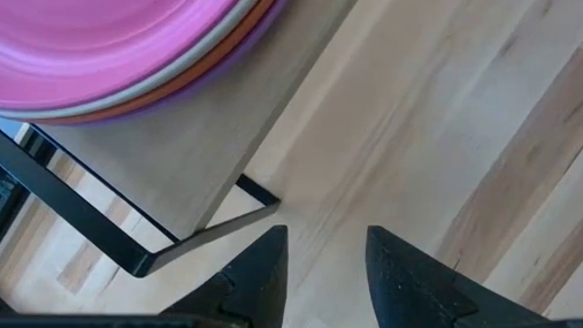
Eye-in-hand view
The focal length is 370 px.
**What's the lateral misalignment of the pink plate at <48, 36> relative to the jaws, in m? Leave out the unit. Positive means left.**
0.104

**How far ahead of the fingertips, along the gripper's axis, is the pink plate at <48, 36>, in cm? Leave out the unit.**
5.1

